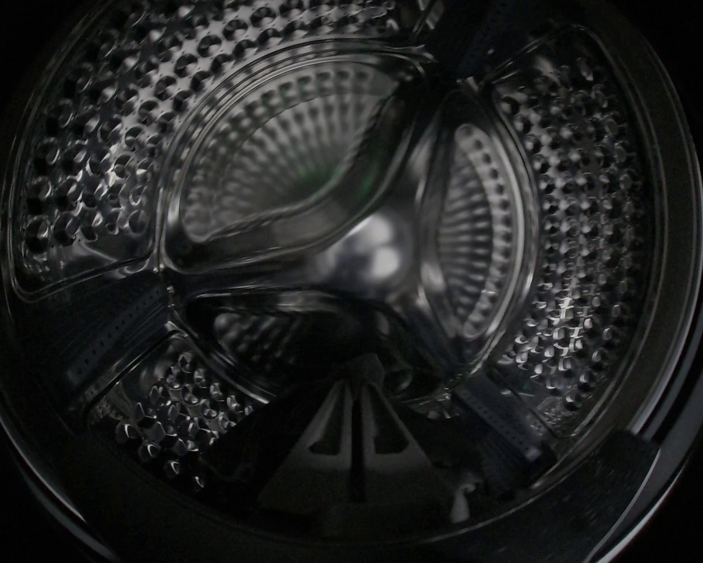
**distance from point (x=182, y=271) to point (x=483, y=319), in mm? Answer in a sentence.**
I get 416 mm.

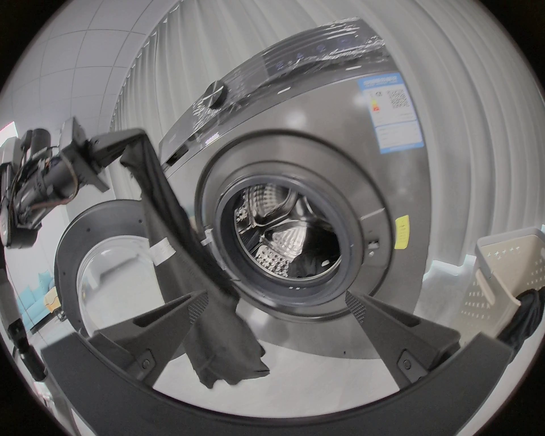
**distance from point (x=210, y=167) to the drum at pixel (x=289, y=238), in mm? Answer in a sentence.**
I get 443 mm.

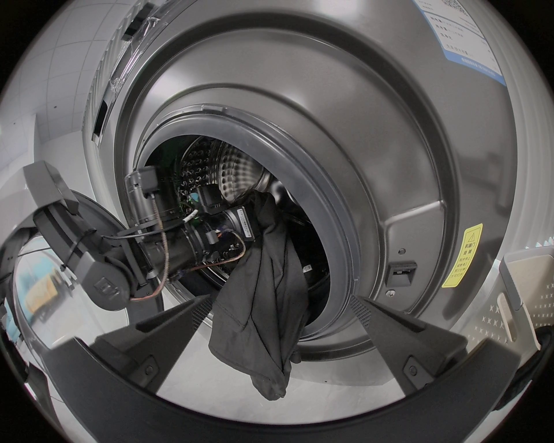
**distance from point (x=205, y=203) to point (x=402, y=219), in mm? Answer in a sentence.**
I get 204 mm.

